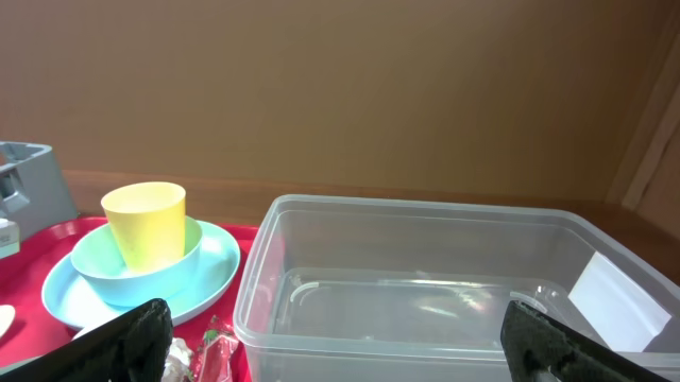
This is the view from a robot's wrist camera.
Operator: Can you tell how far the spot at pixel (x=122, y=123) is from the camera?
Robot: From where the picture was taken, the spot at pixel (x=122, y=123) is about 59.0 centimetres away.
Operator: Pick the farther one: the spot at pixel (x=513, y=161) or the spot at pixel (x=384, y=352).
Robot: Comparing the spot at pixel (x=384, y=352) and the spot at pixel (x=513, y=161), the more distant object is the spot at pixel (x=513, y=161).
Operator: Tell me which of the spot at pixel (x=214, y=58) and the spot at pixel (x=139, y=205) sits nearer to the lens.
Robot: In the depth comparison of the spot at pixel (x=214, y=58) and the spot at pixel (x=139, y=205), the closer one is the spot at pixel (x=139, y=205).
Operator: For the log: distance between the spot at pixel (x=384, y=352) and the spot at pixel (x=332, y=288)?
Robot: The distance from the spot at pixel (x=384, y=352) to the spot at pixel (x=332, y=288) is 18.2 centimetres.
